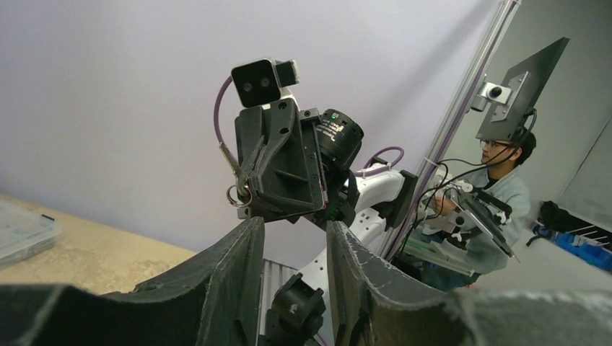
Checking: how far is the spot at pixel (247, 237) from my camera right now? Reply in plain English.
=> It's roughly 0.114 meters from the lens.
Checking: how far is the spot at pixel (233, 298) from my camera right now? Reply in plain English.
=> It's roughly 0.090 meters from the lens.
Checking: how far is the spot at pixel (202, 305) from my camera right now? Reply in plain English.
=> It's roughly 0.064 meters from the lens.
